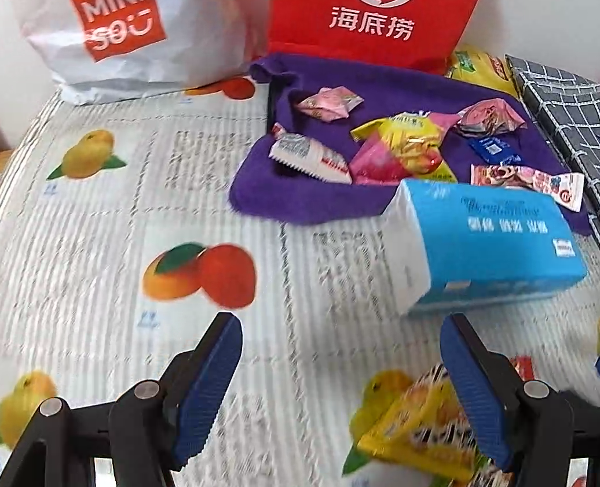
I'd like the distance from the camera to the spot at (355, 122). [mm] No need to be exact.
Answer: roughly 357 mm
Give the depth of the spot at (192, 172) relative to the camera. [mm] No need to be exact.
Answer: roughly 300 mm
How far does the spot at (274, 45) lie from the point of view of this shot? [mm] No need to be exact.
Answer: roughly 362 mm
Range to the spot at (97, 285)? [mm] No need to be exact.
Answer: roughly 231 mm
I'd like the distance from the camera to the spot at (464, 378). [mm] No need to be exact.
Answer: roughly 88 mm
